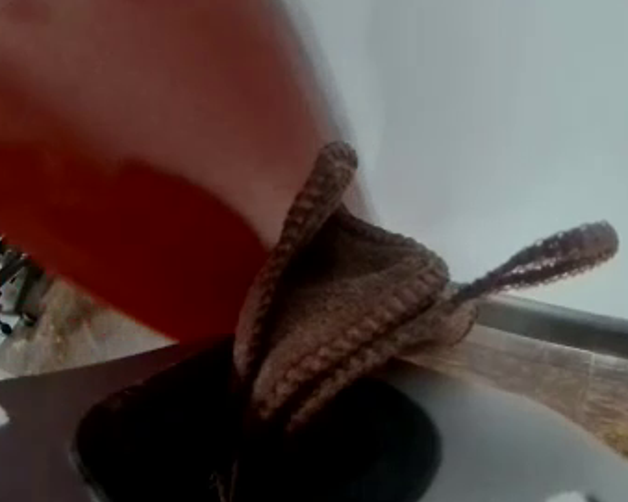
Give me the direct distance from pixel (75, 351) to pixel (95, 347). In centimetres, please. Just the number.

9.5

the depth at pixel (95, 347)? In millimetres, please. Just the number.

549

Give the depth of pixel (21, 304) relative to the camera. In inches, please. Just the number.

26.3

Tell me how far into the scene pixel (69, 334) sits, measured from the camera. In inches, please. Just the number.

23.8

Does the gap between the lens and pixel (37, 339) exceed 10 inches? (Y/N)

Y.

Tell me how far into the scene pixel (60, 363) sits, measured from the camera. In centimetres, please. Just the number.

55.2

